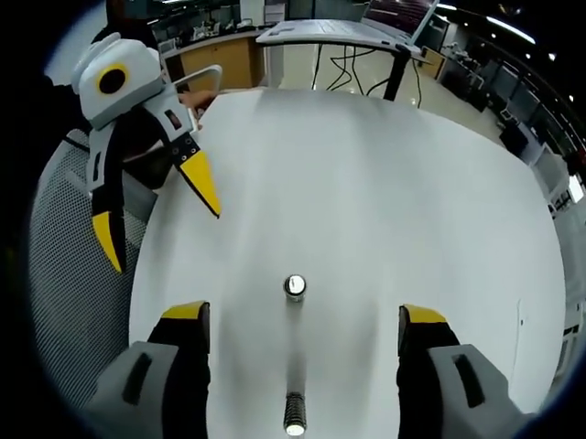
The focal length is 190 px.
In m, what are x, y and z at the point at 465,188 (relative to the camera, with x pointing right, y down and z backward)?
(0.278, -0.057, -0.235)

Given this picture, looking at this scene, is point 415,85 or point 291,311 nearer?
point 291,311

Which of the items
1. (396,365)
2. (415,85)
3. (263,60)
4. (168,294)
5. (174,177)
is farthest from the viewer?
(415,85)

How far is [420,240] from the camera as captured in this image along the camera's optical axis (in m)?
0.193

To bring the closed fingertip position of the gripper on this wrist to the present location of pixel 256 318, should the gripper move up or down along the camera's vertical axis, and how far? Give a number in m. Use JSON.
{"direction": "down", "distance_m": 0.025}

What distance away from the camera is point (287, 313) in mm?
160

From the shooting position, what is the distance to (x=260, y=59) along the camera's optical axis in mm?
1508

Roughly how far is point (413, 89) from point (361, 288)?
3.314 meters

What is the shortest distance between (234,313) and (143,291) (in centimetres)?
12.0

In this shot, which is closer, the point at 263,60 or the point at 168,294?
the point at 168,294

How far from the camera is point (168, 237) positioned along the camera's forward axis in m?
0.190

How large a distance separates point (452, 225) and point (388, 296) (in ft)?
0.468

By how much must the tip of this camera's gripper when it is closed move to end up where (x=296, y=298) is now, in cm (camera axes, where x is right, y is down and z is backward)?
(-0.7, -0.2, -2.0)

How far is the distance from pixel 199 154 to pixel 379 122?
1.001 feet

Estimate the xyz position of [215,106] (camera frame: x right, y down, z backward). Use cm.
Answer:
(-17.3, -23.7, -31.7)

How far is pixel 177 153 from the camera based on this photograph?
115 millimetres

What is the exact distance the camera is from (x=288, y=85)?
1745mm

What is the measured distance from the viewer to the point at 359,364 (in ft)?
0.449

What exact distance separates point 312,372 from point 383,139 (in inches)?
12.73

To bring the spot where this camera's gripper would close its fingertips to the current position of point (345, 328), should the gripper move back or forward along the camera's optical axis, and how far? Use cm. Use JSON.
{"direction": "forward", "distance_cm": 2.8}

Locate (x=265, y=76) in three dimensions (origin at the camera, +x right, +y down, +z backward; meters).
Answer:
(-0.390, -1.669, -1.723)

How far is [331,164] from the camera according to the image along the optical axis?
0.787 ft

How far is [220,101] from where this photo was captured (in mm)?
327

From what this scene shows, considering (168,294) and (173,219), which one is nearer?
(168,294)

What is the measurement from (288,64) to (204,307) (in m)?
3.115

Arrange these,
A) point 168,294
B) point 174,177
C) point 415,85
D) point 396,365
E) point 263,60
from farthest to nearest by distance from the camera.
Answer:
point 415,85, point 263,60, point 174,177, point 168,294, point 396,365

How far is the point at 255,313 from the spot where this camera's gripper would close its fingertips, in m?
0.060
